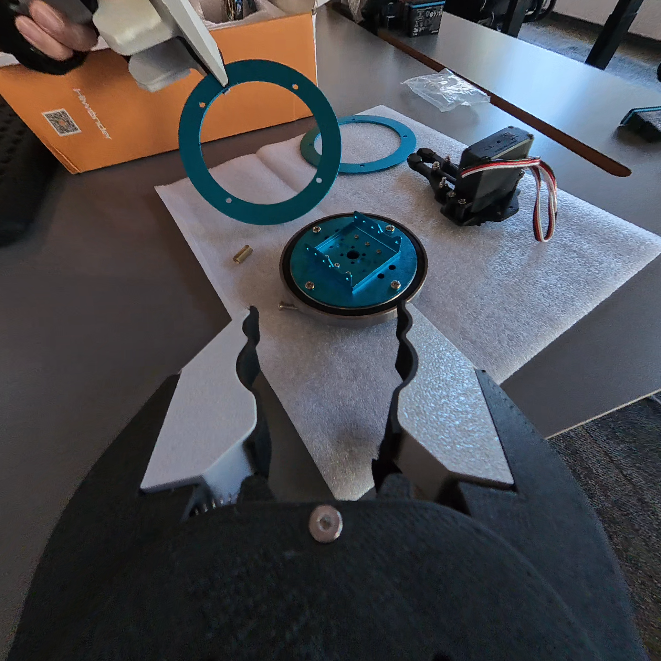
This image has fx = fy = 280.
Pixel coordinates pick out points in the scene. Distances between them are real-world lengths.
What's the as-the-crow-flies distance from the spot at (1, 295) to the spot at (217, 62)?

0.233 m

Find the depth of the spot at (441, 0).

0.452 m

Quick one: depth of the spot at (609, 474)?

0.715 m

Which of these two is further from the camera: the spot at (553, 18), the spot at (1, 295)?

the spot at (553, 18)

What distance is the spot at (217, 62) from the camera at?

0.194 m

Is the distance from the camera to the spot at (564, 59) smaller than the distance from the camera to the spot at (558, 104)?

no

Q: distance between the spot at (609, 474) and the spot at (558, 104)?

0.874 m

